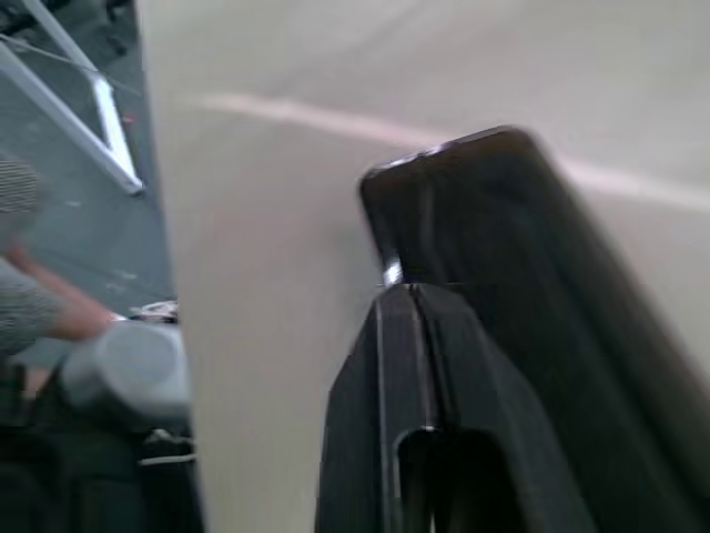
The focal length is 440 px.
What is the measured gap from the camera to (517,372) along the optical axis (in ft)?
0.212

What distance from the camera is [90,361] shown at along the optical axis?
1.282ft

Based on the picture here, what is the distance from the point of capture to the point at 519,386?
6.2 cm

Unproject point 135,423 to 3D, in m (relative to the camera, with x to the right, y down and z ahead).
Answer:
(-0.195, 0.144, 0.396)

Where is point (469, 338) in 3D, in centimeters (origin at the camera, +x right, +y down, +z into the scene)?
(1.9, 1.1, 6.8)

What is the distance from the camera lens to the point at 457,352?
0.066 metres

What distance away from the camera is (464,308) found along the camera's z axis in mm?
74

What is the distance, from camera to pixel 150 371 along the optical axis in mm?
423

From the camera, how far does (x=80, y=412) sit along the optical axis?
1.256 ft

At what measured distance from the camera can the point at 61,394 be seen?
15.29 inches

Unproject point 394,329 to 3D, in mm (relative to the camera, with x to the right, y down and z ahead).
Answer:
(7, 10, 70)

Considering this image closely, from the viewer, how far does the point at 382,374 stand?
6.4cm

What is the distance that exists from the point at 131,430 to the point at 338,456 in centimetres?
41.2

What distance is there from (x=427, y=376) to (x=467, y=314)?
0.59 inches
